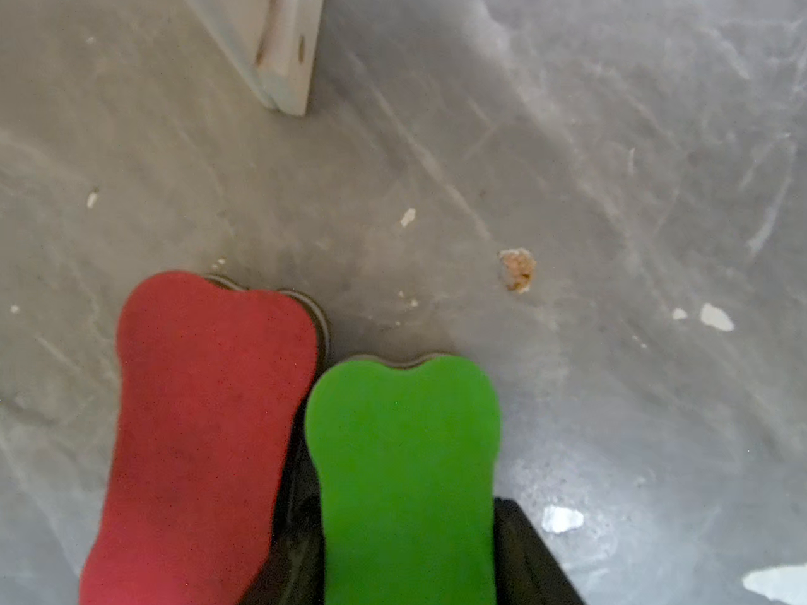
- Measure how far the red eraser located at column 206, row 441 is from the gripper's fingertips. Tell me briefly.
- About 4.6 cm straight-line.
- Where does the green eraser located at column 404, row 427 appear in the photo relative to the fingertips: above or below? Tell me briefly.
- In the photo, the green eraser located at column 404, row 427 is above the fingertips.
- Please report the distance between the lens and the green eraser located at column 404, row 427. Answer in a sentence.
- It's 8.4 cm away.
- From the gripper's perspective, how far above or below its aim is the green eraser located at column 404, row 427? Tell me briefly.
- Just 2.6 cm up.
